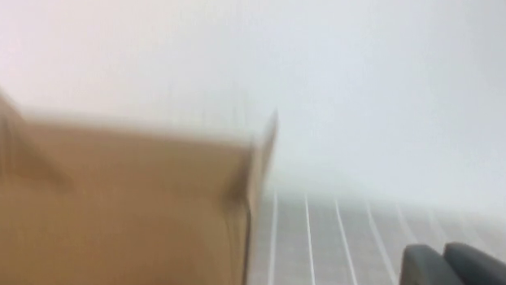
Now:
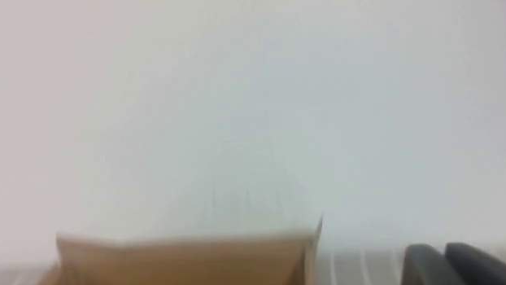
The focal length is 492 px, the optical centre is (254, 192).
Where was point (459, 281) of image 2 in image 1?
on the gripper
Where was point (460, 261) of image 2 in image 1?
on the gripper
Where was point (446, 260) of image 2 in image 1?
on the gripper
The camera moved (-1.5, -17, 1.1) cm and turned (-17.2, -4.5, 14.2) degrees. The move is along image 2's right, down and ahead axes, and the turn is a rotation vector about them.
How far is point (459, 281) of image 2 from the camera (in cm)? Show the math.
Same point in image 1: it moves with the camera, so can't triangulate
Depth ≈ 8.5 cm
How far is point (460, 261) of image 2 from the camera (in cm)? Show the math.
Same point in image 1: it moves with the camera, so can't triangulate
Depth ≈ 9.9 cm
